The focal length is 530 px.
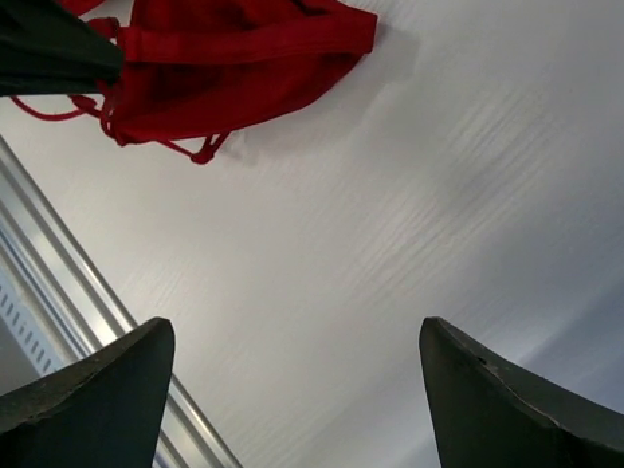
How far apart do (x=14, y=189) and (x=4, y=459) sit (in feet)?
1.485

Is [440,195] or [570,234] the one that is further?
[440,195]

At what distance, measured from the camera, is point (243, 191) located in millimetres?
332

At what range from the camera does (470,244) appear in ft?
0.868

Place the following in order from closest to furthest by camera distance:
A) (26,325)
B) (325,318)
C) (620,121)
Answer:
1. (620,121)
2. (325,318)
3. (26,325)

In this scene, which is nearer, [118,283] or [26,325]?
[118,283]

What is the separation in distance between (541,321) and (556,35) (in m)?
0.131

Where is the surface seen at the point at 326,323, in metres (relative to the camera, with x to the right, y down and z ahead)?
(0.009, 0.054, 0.311)

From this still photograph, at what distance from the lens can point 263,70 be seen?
279 mm

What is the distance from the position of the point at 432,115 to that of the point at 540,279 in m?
0.096

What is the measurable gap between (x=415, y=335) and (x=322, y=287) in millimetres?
61

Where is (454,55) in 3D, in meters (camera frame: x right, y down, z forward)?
(0.069, -0.087, 0.260)

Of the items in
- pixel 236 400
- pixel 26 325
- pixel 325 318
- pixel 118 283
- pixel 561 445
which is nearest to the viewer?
pixel 561 445

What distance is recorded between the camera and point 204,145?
327 mm

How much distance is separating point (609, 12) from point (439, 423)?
0.640 ft

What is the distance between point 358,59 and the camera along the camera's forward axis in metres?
0.277

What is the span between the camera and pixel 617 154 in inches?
9.02

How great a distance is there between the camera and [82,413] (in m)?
0.088

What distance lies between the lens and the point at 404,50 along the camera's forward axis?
10.70 inches

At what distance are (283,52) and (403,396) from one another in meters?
0.195

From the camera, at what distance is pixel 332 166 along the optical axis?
29.9cm

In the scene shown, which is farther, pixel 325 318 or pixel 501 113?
pixel 325 318

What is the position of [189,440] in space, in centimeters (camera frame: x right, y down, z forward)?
(-9.0, 15.2, 37.9)
